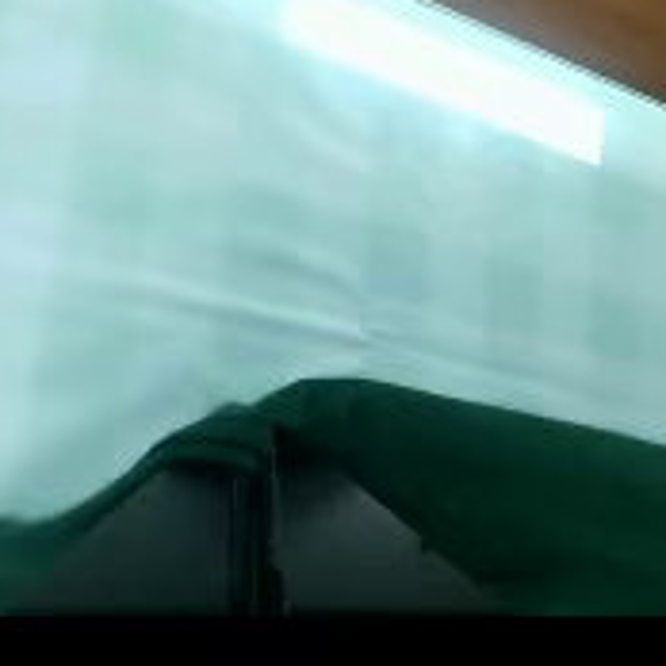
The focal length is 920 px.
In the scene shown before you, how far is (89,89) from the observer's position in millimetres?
418

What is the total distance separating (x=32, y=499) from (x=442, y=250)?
0.839 ft

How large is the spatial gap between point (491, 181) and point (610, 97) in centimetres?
12.5

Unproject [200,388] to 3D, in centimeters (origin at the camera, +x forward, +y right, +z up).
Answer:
(42.1, -6.1, -2.6)

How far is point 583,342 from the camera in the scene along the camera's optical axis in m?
0.55

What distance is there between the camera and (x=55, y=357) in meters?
0.39

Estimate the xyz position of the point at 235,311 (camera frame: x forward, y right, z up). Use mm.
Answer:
(439, -47, 10)

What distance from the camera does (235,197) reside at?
448mm

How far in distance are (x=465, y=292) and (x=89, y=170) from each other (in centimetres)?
21.6

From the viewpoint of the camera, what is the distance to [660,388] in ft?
1.90

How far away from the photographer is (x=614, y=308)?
0.57 metres

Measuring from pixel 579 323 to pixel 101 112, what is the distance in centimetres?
30.2

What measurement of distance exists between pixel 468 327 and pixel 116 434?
209 millimetres

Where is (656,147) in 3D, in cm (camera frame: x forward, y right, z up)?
(61.4, 21.1, 12.2)

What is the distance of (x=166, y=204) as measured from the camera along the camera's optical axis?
428 mm

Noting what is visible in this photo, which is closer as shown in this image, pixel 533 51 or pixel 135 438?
pixel 135 438

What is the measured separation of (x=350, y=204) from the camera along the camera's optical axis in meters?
0.48

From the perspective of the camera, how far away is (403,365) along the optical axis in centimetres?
48.2

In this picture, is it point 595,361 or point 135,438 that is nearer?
point 135,438
